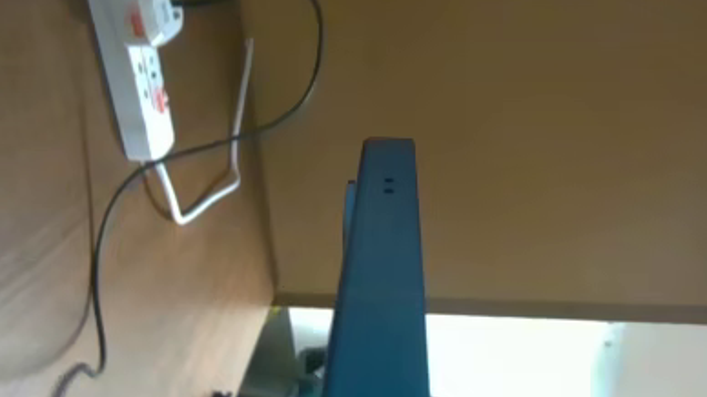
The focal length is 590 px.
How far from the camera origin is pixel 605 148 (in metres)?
0.877

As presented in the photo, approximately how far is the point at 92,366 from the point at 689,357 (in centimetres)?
300.4

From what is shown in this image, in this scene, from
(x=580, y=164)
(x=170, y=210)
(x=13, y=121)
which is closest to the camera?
(x=13, y=121)

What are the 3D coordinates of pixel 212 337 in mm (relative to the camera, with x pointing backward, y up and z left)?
(-735, -173, 174)

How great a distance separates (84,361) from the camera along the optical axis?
465 millimetres

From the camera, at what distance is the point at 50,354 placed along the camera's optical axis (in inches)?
16.74

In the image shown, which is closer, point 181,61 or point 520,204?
point 181,61

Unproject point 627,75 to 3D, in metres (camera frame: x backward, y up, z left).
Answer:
(-0.832, 0.175, -0.392)

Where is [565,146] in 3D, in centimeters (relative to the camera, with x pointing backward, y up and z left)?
(-88.5, 7.9, -32.2)

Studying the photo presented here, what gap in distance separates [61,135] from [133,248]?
0.137 meters

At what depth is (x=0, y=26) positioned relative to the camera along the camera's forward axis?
392mm

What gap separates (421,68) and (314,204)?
287mm

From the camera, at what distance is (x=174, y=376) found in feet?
2.047

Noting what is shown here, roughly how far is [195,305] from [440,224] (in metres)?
0.437

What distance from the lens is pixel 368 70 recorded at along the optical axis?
2.917 feet

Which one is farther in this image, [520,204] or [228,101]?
[520,204]

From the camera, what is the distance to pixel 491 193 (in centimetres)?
93.5

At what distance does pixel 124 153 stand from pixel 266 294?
490mm

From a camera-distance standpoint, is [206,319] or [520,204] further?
[520,204]

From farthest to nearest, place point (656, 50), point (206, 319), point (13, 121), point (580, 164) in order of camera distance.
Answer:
point (580, 164) > point (656, 50) > point (206, 319) > point (13, 121)

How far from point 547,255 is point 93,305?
0.719 m

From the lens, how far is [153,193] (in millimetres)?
597

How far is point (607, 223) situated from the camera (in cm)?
92.4
